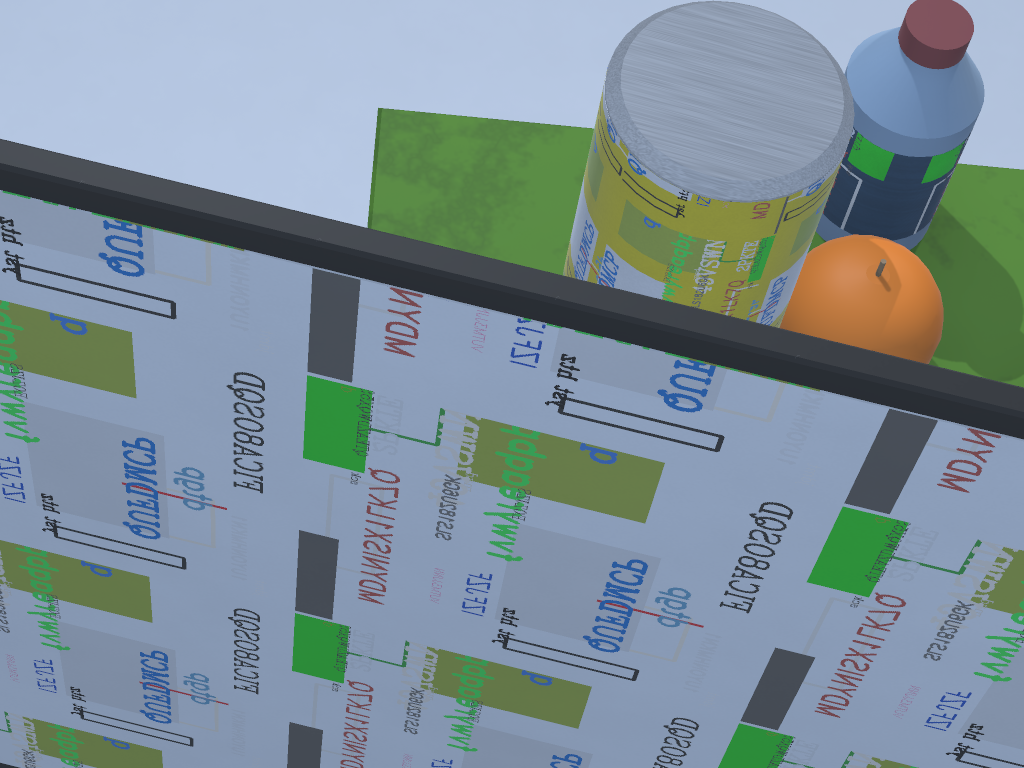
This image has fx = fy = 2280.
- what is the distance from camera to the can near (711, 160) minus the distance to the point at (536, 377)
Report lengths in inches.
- That's about 5.0 in.
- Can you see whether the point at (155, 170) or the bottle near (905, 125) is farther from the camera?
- I'd go with the point at (155, 170).
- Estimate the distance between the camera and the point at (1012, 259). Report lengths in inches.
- Around 42.8 in.
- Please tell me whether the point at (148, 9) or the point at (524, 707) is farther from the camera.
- It's the point at (148, 9).
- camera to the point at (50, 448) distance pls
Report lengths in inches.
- Its depth is about 23.9 in.
